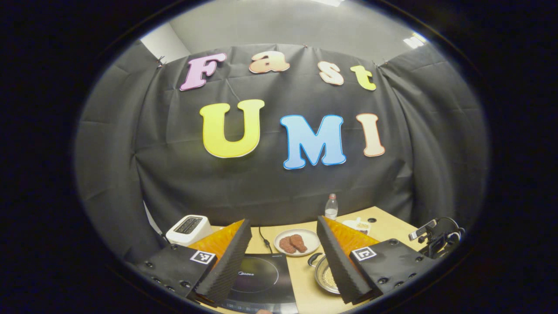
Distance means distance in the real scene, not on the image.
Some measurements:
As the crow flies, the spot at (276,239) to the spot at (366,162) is 71.9 centimeters.
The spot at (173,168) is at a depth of 61.8 centimeters.
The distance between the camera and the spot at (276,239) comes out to 54.8 centimeters.
